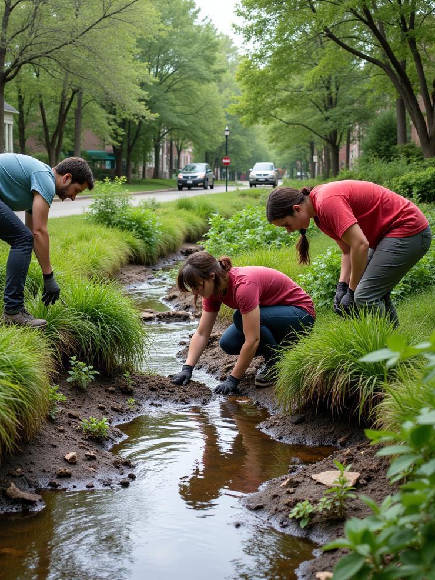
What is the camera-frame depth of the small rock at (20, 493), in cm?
379.9
